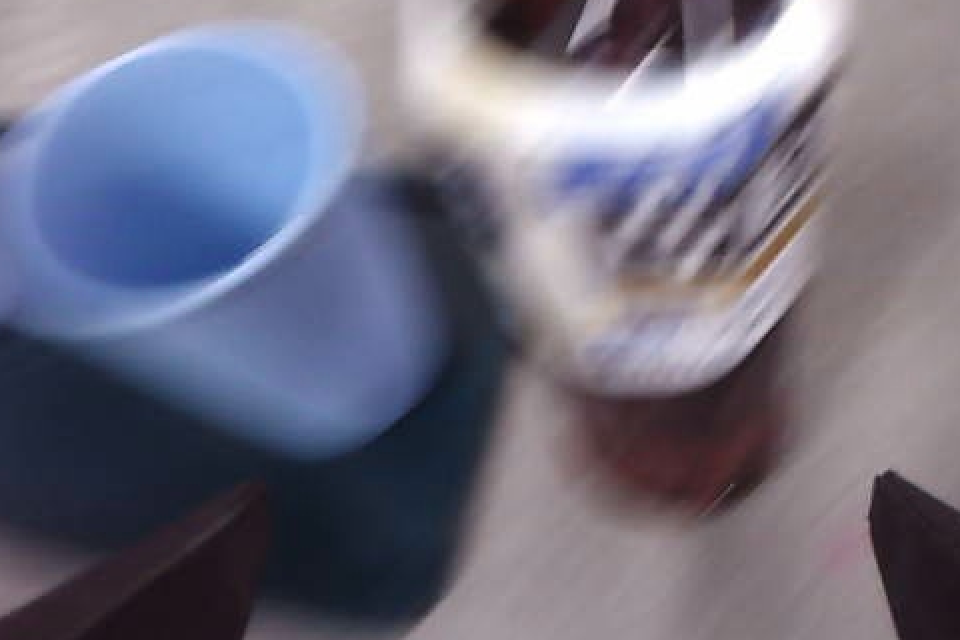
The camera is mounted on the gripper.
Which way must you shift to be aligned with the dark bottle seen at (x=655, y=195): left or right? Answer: Right, no doubt.
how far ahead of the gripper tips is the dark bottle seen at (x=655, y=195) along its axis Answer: Roughly 0.013 m ahead of the tips.
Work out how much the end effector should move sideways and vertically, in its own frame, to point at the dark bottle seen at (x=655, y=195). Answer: Move the gripper 0.010 m to the right and 0.040 m up.
